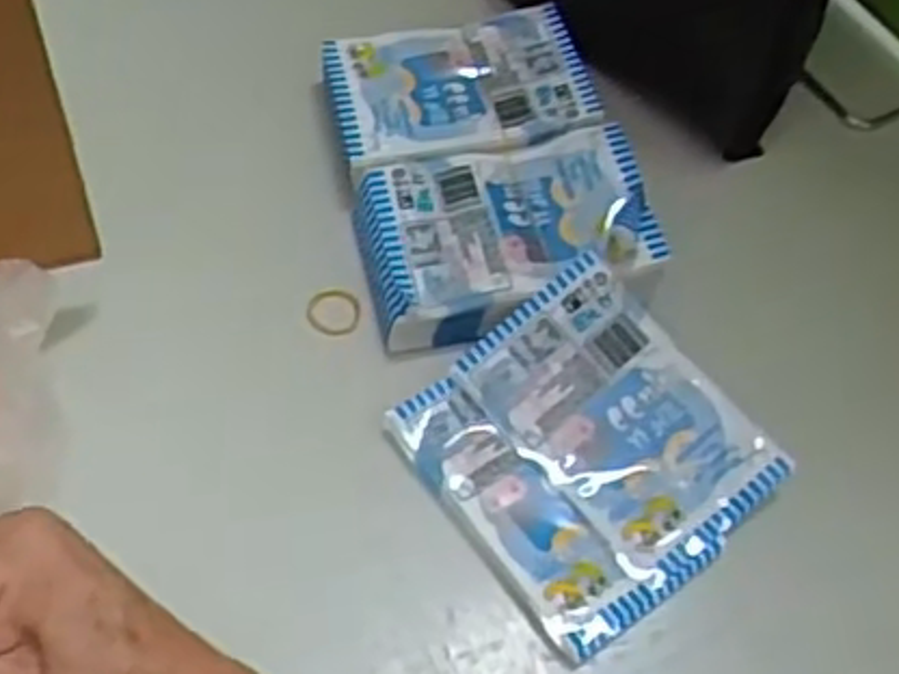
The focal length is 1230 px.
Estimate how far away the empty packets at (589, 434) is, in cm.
43.0
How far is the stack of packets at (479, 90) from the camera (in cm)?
51.9
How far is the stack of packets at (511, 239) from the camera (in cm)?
47.5
